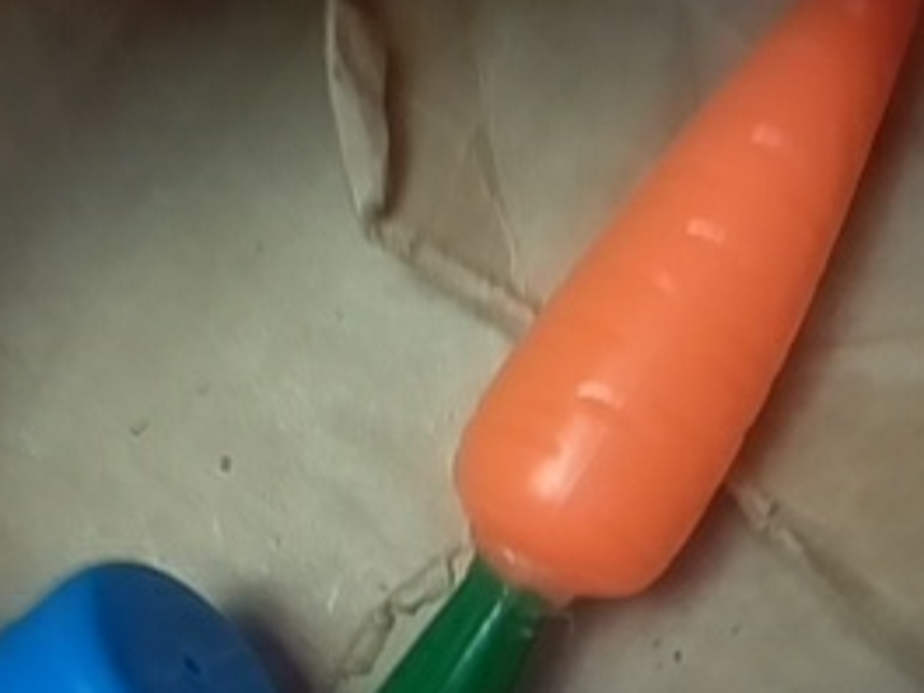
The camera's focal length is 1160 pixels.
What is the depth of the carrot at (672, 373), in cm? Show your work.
Real size: about 2.7 cm
Opposite edges: (552, 301), (753, 422)
Size in the image = sqrt((753 - 552)^2 + (422 - 301)^2) = 235 px
Depth = focal length * real size / size in the image = 1160 * 2.7 / 235 = 13.3 cm
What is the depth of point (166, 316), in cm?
16.2
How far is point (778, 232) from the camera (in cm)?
13.2
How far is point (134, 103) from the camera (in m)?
0.163
